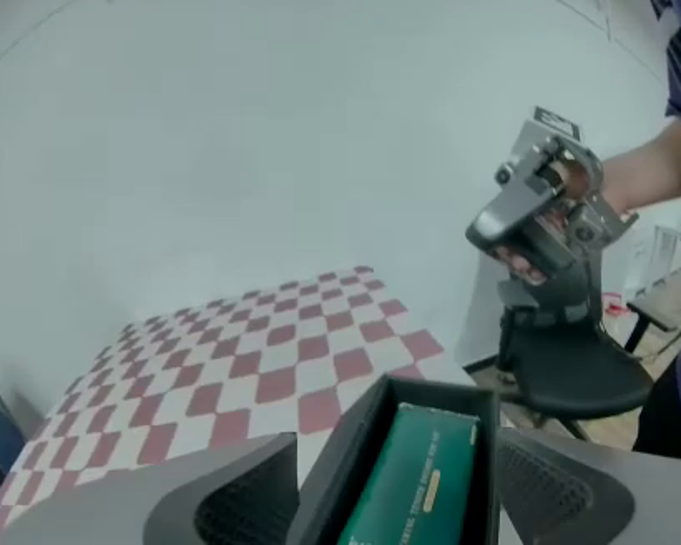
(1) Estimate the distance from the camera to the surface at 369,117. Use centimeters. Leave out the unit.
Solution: 82
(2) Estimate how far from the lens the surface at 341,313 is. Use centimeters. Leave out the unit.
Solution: 62
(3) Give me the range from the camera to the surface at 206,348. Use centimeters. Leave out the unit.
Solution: 59
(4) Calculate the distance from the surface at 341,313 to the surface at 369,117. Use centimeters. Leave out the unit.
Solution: 68
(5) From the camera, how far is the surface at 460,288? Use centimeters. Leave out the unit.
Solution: 106
